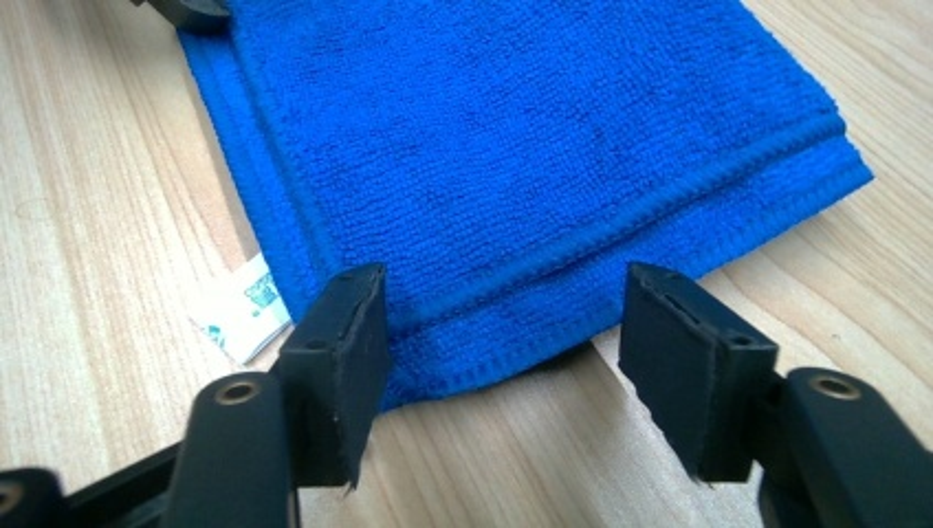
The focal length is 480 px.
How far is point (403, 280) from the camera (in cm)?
11.2
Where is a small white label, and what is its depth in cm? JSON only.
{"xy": [238, 309], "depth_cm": 11.6}
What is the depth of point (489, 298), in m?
0.111
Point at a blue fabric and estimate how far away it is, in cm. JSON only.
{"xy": [509, 146], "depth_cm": 12.6}
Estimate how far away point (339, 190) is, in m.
0.122
